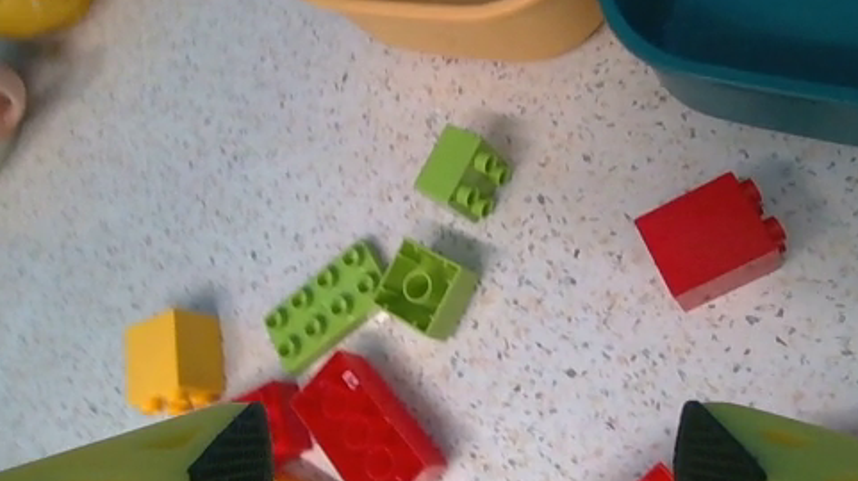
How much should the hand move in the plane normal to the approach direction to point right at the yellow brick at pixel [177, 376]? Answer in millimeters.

Move 131 millimeters left and 147 millimeters down.

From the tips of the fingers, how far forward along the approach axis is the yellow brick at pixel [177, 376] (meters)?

Estimated 0.174 meters.

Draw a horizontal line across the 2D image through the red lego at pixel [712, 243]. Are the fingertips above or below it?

The fingertips appear below the red lego at pixel [712, 243] in the 2D image.

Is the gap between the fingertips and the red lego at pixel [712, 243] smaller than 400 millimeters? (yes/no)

yes

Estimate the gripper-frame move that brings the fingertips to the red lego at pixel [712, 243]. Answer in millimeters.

It's 83 millimeters right, 53 millimeters down and 137 millimeters forward.

